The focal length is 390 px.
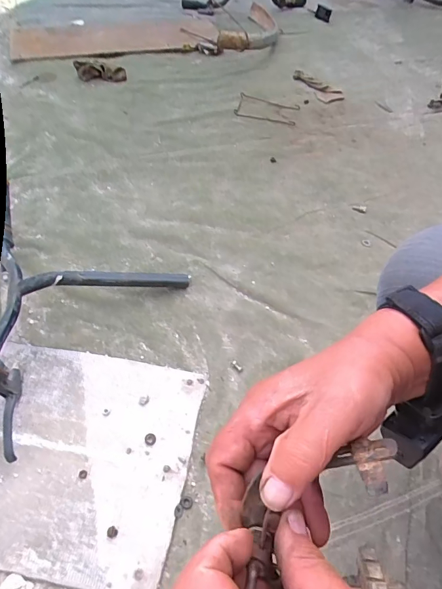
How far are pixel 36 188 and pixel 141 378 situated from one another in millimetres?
546

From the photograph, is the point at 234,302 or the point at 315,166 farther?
the point at 315,166

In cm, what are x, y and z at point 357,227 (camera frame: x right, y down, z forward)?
(29.5, -14.5, 84.9)

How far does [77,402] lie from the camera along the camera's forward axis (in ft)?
1.945

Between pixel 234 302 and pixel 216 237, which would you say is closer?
pixel 234 302

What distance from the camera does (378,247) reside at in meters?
0.811

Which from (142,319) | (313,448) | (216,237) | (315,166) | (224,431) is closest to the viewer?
(313,448)

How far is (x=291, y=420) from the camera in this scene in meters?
0.223

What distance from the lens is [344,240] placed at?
81.5 cm

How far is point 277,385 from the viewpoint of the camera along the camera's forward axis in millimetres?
231

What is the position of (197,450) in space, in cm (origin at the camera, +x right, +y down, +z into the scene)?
(-3.4, 22.6, 56.7)

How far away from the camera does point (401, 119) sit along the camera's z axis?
1096 mm

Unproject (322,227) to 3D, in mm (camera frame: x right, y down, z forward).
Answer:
(219, -143, 843)

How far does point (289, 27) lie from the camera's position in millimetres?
1464

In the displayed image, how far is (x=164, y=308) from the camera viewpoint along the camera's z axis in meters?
0.707

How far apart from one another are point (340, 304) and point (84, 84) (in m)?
0.969

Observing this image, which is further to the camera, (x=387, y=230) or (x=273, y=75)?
(x=273, y=75)

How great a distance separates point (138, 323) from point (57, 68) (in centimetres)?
94.4

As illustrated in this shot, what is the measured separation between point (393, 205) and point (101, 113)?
0.798 metres

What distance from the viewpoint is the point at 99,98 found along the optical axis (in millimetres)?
1105

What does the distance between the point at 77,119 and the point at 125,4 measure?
0.853 meters

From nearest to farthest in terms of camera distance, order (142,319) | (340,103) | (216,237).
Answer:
(142,319), (216,237), (340,103)

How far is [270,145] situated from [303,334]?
0.570 meters
